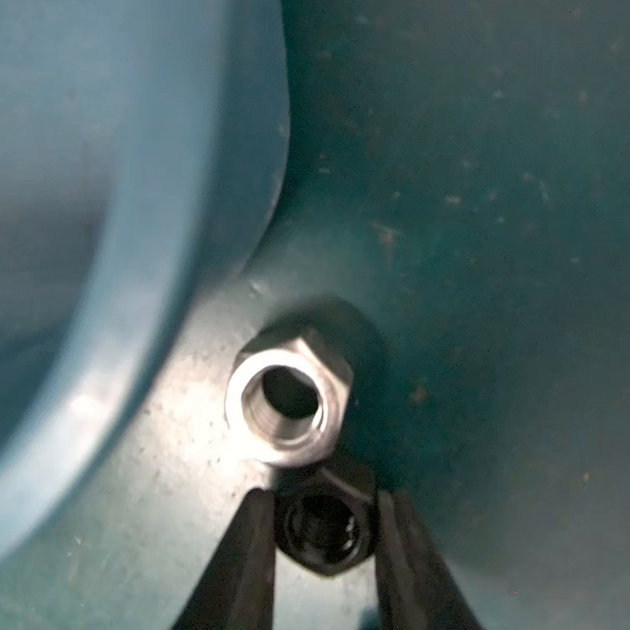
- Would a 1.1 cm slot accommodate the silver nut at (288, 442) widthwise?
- nope
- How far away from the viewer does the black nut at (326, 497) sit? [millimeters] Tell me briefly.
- Looking through the camera, the black nut at (326, 497) is about 91 mm away.
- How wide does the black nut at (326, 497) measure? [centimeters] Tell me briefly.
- The black nut at (326, 497) is roughly 2 cm across.
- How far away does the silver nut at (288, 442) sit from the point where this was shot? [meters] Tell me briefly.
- Looking through the camera, the silver nut at (288, 442) is about 0.09 m away.
